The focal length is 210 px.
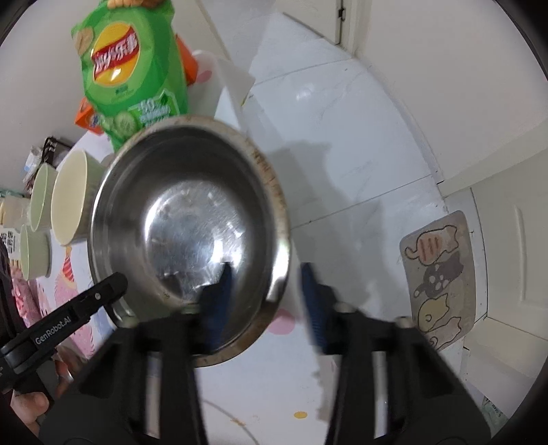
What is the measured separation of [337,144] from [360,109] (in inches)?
9.87

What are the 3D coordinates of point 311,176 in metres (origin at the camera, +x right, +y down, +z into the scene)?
(0.198, -0.163, 0.869)

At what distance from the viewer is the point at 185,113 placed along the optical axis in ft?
0.513

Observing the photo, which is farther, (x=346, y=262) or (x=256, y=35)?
(x=256, y=35)

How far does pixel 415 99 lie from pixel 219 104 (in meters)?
0.956

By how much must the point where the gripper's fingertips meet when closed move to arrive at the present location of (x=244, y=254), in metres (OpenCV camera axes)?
(-0.017, -0.006, 0.030)

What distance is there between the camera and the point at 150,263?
0.180m

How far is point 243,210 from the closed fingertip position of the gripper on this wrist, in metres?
0.053

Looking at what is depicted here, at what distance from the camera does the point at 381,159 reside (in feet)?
2.696

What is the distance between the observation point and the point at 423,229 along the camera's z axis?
0.732m

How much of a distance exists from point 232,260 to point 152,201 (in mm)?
96

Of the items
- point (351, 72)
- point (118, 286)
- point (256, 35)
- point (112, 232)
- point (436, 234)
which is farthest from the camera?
point (256, 35)

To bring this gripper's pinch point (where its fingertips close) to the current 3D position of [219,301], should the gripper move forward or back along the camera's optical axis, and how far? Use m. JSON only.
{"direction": "back", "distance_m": 0.047}

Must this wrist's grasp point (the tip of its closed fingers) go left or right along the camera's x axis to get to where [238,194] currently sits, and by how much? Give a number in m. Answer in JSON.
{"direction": "left", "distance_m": 0.020}

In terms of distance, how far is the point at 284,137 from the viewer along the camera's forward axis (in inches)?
36.17

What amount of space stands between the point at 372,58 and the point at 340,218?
0.902 meters

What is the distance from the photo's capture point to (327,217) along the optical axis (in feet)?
2.730

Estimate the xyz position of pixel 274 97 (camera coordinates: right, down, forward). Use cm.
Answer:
(5.0, -60.8, 96.3)

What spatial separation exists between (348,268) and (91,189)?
2.775 ft

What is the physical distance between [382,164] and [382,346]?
937 mm

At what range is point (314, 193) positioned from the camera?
856mm

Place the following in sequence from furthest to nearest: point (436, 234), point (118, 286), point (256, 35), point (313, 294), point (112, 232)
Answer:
1. point (256, 35)
2. point (436, 234)
3. point (112, 232)
4. point (118, 286)
5. point (313, 294)

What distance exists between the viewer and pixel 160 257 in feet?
0.588

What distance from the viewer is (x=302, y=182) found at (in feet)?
2.860

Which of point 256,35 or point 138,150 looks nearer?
point 138,150

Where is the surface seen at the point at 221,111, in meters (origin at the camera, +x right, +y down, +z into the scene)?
(-0.043, -0.102, 0.187)
